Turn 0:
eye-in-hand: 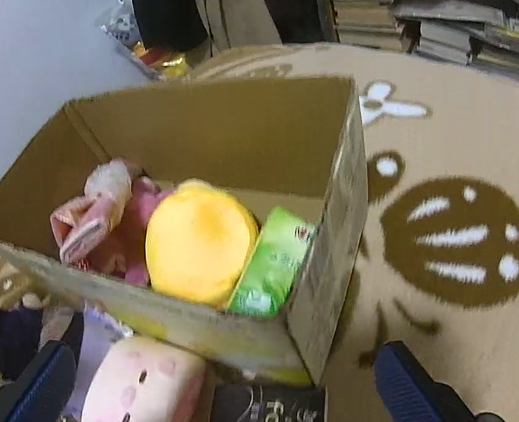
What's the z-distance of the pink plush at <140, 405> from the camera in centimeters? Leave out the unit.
17.1
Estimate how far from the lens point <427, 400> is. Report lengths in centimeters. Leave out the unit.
7.5
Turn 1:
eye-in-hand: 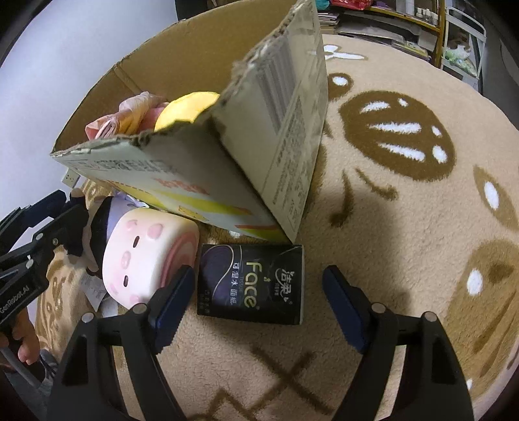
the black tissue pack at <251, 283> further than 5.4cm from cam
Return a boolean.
True
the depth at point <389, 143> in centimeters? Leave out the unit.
13.4
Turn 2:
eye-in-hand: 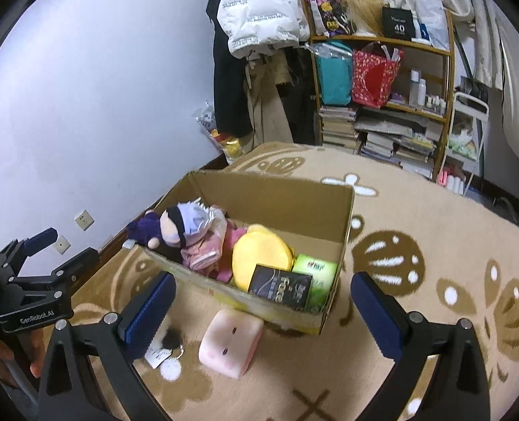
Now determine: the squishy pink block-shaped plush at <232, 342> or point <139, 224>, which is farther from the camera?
point <139, 224>
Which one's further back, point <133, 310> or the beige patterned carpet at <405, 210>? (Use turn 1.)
beige patterned carpet at <405, 210>
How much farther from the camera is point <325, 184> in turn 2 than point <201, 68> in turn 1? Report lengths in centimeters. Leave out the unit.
7.0
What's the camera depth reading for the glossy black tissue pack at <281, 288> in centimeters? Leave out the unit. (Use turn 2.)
20.8
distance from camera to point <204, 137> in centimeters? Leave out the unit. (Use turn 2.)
122.5
